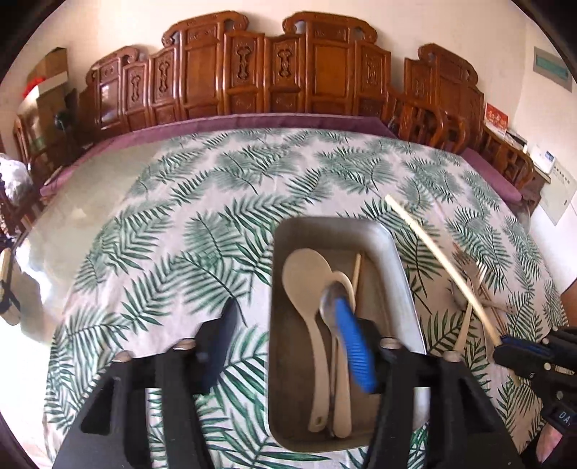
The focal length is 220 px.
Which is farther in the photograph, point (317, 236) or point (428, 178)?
point (428, 178)

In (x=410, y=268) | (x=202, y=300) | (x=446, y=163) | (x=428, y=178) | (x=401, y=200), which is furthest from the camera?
(x=446, y=163)

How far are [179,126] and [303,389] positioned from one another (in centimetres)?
120.0

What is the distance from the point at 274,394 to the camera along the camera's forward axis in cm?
15.6

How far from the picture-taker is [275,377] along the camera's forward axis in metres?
0.166

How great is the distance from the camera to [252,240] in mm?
273

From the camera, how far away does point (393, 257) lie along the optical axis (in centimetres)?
20.2

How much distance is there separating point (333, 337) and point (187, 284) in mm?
164

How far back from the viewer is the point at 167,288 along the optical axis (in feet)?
0.726

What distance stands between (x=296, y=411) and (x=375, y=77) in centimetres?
137.3

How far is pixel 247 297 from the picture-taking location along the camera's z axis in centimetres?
22.1

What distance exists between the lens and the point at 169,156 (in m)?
0.444

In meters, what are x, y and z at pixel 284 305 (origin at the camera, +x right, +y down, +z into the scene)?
(-0.003, 0.058, 0.210)

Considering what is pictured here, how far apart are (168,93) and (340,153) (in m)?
1.140

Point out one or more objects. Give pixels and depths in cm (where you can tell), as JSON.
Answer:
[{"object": "wooden chopstick", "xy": [449, 263]}, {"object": "bare glossy strip", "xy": [90, 202]}, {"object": "grey bin", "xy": [400, 267], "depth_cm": 18.7}, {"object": "white rice paddle", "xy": [306, 278], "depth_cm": 20.7}, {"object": "metal spoon", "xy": [328, 301], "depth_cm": 19.1}]

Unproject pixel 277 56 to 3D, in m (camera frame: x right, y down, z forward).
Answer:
(-0.054, -0.982, 0.840)

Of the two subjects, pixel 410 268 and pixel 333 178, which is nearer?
pixel 410 268

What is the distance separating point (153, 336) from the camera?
0.182m
